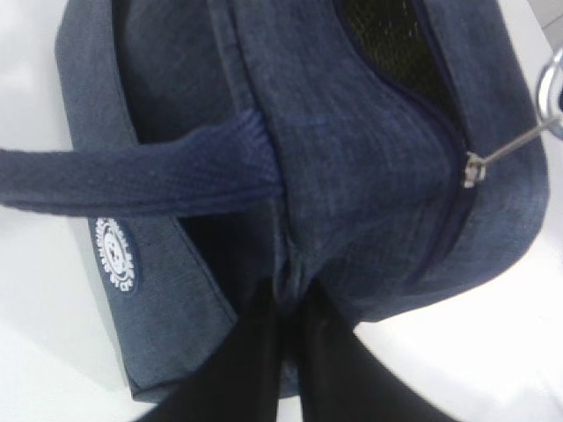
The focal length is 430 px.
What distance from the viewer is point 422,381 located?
0.35 m

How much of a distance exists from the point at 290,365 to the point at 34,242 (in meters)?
0.22

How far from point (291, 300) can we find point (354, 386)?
0.03 metres

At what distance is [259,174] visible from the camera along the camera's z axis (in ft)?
0.29

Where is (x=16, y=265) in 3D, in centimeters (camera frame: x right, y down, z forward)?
(-15.9, 4.1, 26.2)

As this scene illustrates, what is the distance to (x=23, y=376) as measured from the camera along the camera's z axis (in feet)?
0.81

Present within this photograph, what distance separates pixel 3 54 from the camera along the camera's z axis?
0.956 ft

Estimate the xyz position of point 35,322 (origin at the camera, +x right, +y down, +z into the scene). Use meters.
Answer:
(-0.145, 0.074, 0.258)

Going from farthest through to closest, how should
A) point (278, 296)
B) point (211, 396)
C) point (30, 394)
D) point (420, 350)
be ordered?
point (420, 350) > point (30, 394) > point (278, 296) > point (211, 396)

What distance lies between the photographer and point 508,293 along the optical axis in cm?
41.9

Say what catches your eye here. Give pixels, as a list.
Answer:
- zipper slider (473, 169)
- round white emblem (116, 255)

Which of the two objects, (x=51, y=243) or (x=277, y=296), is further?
(x=51, y=243)

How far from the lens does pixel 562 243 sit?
0.47 m

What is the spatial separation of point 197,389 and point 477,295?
0.39m

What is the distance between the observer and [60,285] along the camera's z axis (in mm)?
268

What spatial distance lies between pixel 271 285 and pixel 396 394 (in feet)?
0.15

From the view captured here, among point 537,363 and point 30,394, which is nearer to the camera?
point 30,394

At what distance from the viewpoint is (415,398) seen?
6.7 centimetres
